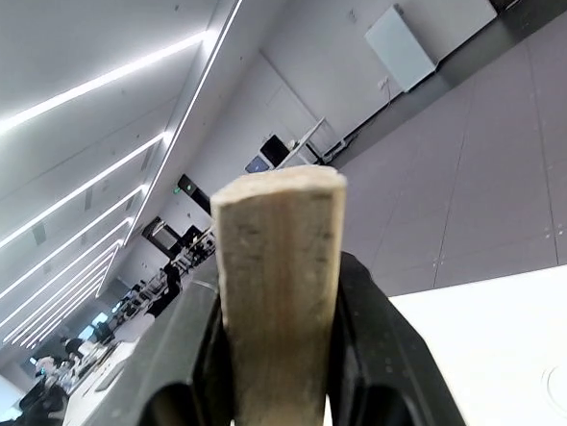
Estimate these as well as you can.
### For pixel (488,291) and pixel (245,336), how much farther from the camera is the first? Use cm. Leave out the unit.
29.9

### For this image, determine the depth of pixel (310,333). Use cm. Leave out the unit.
6.2

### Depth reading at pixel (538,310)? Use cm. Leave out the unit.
29.9

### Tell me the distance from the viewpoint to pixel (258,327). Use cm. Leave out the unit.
6.1

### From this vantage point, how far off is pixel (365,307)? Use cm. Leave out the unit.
6.3

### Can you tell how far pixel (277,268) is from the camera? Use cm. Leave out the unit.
5.8

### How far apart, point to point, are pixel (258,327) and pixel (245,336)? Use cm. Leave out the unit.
0.4

